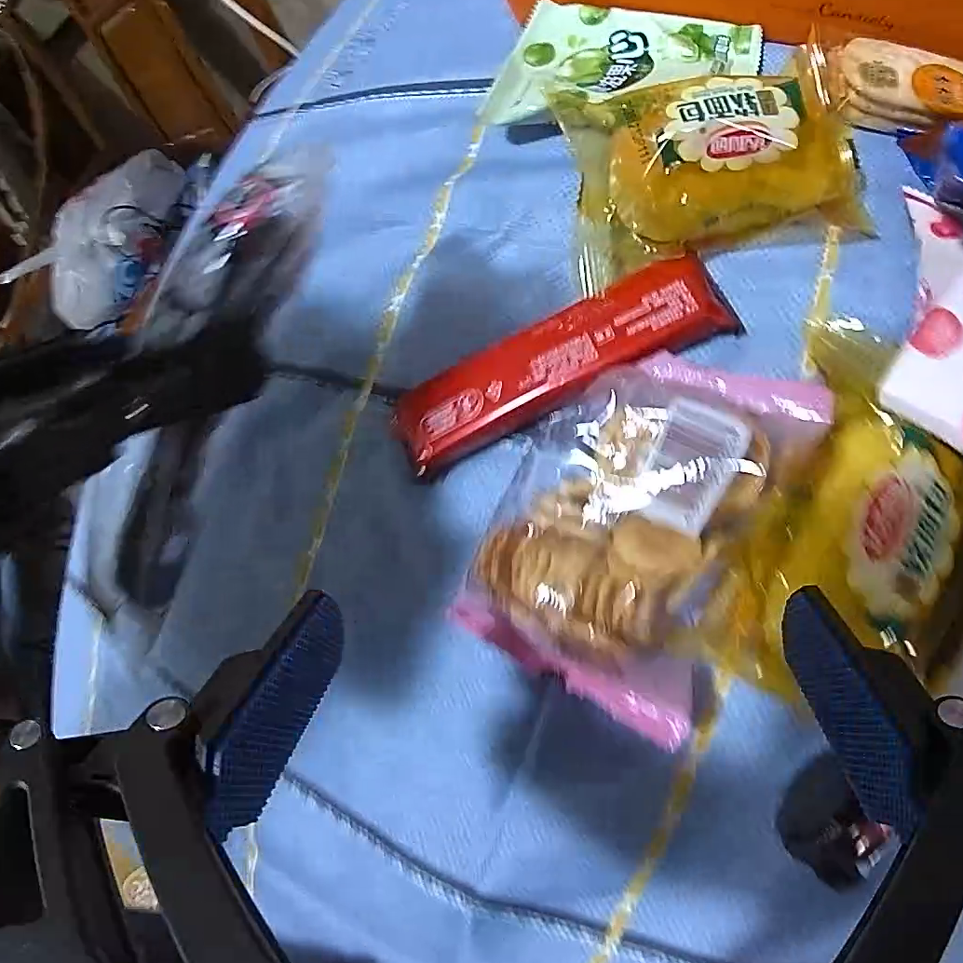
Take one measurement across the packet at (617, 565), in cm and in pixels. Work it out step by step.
True size ≈ 9.5 cm
Opposite edges: (566, 678), (706, 370)
Apparent size = √((706 − 566)² + (678 − 370)²) = 338 px
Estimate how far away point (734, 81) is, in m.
0.146
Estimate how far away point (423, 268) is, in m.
0.221
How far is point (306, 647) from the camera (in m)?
0.090
